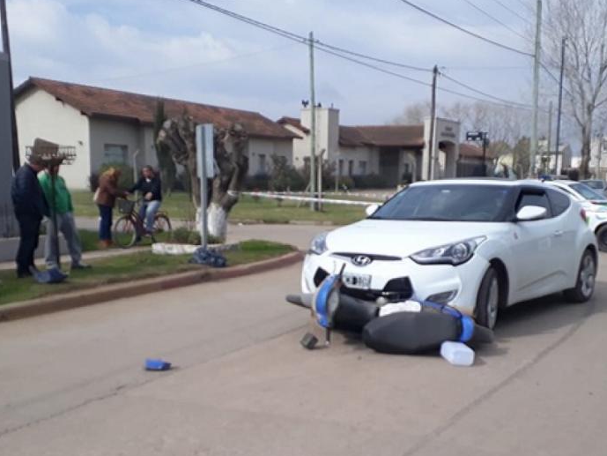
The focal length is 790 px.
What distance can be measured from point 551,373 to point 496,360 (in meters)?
0.57

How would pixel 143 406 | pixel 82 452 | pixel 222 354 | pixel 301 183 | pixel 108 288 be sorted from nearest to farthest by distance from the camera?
1. pixel 82 452
2. pixel 143 406
3. pixel 222 354
4. pixel 108 288
5. pixel 301 183

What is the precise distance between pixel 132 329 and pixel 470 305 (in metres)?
3.65

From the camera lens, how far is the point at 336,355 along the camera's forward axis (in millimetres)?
7271

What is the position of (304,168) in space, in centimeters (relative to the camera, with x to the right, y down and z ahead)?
(7, -369, 4965)

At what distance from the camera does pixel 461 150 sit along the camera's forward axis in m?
75.1

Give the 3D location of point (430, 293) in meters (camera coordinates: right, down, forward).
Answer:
(1.19, 0.61, 7.35)

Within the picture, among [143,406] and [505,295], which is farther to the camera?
[505,295]

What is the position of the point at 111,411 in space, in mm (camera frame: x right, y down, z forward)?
(-1386, 1324, 5734)

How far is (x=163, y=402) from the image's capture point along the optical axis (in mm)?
5923

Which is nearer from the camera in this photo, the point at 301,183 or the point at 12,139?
the point at 12,139

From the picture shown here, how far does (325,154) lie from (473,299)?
3971 cm

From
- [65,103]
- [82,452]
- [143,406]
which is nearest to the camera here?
[82,452]

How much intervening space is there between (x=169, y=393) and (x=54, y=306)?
3.96 metres

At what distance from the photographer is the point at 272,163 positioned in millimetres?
45922

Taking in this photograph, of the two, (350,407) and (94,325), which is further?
(94,325)

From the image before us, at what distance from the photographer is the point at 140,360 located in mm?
7249

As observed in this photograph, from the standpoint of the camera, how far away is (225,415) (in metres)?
5.58

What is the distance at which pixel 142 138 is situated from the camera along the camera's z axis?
137ft

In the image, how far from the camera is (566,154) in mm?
78317

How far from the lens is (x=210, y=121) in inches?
1779

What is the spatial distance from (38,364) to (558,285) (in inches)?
239

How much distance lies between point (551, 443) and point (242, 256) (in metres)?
9.51
